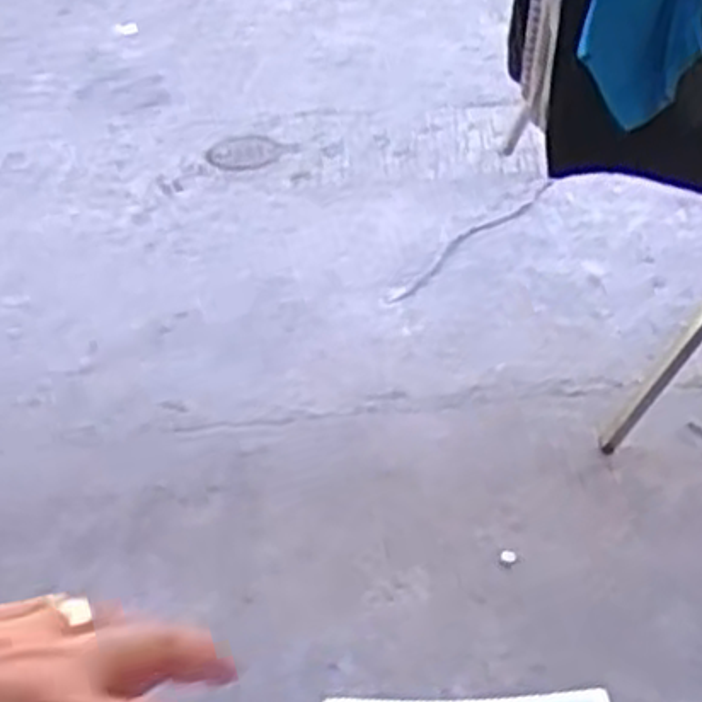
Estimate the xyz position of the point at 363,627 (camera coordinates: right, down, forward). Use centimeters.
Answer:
(1.9, 41.1, 177.8)

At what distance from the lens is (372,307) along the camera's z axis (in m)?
2.506

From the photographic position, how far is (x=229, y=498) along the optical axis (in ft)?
6.741

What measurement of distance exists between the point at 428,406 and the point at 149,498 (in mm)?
546

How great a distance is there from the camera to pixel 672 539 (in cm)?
191.1

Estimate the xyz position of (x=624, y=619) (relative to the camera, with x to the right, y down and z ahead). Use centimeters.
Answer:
(40.4, 39.6, 175.2)

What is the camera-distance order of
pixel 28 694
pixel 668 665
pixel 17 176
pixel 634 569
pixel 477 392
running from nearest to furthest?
pixel 28 694
pixel 668 665
pixel 634 569
pixel 477 392
pixel 17 176

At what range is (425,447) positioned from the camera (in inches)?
83.92

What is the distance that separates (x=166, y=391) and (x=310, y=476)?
0.347 m

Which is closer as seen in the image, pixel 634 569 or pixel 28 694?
pixel 28 694

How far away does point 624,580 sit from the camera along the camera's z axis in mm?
1817

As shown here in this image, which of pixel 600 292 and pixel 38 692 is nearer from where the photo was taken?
pixel 38 692

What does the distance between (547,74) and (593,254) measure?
828mm

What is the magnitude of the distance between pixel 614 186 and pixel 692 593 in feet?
4.157

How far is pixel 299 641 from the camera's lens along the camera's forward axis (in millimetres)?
1750

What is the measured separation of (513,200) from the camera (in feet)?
9.218

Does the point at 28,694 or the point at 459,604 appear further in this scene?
the point at 459,604

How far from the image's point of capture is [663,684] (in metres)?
1.637

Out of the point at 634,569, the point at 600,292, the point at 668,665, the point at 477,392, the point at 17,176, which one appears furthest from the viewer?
the point at 17,176

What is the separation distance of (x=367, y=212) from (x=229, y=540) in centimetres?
109.2

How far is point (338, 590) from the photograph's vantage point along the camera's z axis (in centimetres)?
183.4

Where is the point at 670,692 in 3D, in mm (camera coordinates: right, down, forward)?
(438, 468, 1623)

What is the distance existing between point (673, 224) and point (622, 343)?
51.0 centimetres
